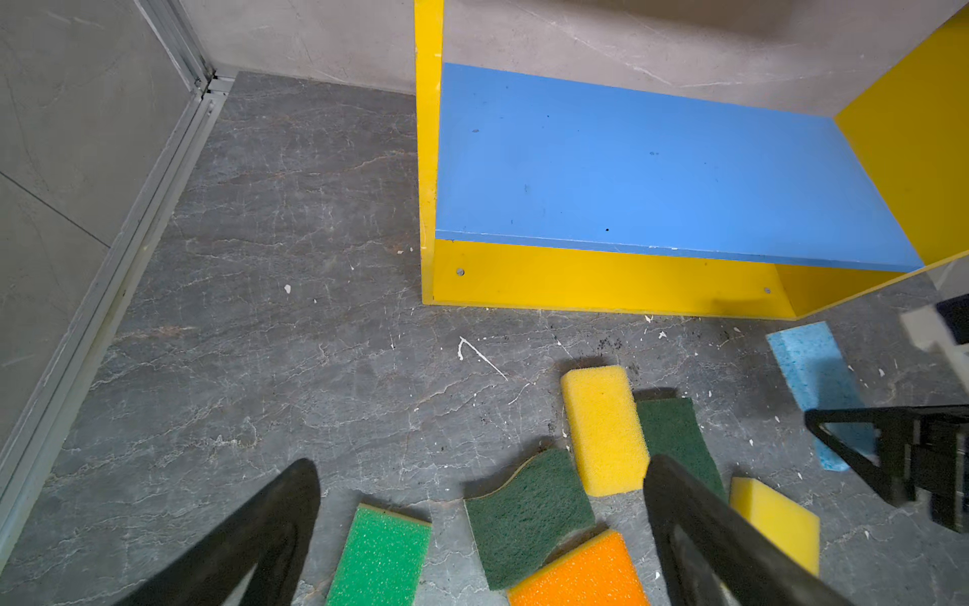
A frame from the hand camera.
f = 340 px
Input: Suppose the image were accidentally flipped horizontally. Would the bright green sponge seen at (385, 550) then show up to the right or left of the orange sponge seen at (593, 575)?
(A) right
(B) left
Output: (A) right
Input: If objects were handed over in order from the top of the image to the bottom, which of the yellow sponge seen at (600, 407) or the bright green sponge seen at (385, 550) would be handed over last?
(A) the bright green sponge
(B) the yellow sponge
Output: (A) the bright green sponge
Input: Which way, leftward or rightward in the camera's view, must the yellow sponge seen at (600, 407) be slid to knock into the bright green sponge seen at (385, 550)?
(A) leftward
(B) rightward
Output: (A) leftward
